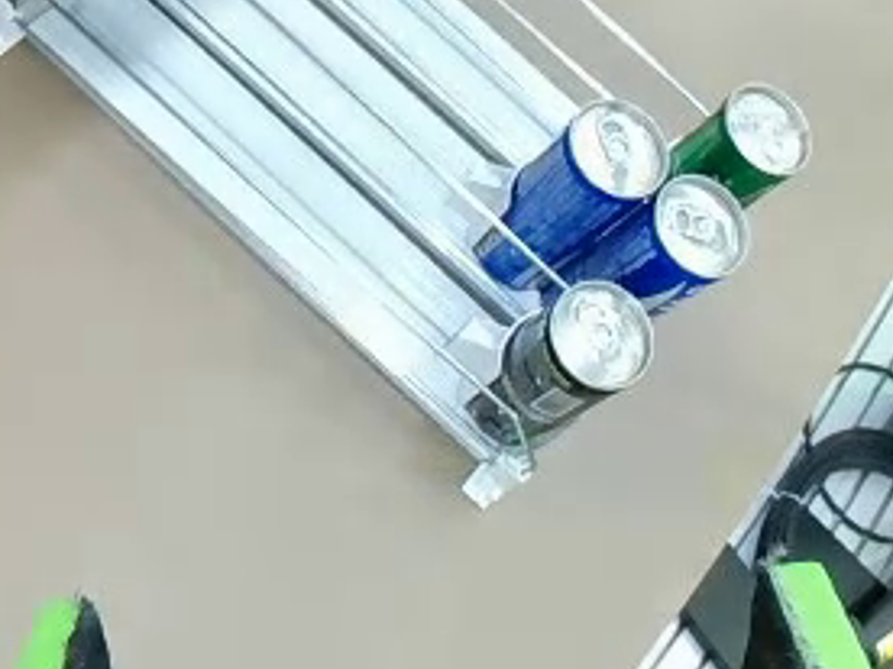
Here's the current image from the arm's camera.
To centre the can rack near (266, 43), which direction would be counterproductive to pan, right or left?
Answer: right
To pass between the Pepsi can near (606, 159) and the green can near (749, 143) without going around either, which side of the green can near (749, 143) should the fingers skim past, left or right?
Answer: left
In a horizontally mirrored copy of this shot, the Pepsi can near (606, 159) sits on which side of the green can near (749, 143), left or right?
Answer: right
